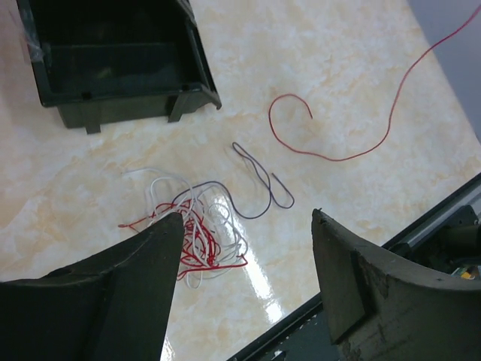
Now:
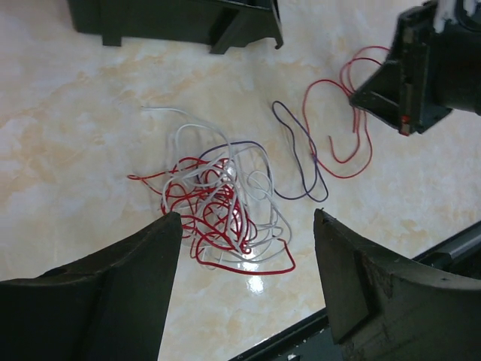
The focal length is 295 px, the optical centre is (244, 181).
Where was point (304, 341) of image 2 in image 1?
[287, 337]
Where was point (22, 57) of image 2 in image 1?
[31, 154]
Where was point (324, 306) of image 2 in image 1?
[299, 306]
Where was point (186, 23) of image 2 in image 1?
[144, 108]
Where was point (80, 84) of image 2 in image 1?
[75, 165]
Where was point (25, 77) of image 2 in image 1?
[35, 168]
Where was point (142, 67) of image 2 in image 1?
[118, 143]
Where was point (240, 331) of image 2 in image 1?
[229, 336]
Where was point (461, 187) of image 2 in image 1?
[406, 184]
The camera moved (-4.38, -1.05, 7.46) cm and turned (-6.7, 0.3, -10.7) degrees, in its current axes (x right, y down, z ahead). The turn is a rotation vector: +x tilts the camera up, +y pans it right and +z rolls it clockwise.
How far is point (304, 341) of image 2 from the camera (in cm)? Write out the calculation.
Same point in image 1: (287, 337)
Lens distortion: small
Corrected for the turn = (287, 337) rotated by (6.7, -0.3, 10.7) degrees = (258, 300)
Shift in x = 258 - 304 = -46 px
Pixels from centre = 258 - 244 = 14 px
Depth = (focal length * move right - pixels from centre * move ahead) / shift = (295 * (-4.38) - 14 * 7.46) / (-46) = (-1292.1 - 104.44) / (-46) = -1396.54 / (-46) = 30.4 cm
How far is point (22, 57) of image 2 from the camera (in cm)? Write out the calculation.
Same point in image 1: (31, 154)
Lens distortion: small
Corrected for the turn = (31, 154) rotated by (6.7, -0.3, 10.7) degrees = (35, 78)
Shift in y = 78 - 57 = 21 px
Pixels from centre = 78 - 181 = -103 px
Depth = (focal length * move down - pixels from centre * move ahead) / shift = (295 * (-1.05) - (-103) * 7.46) / 21 = (-309.75 - (-768.38)) / 21 = 458.63 / 21 = 21.8 cm
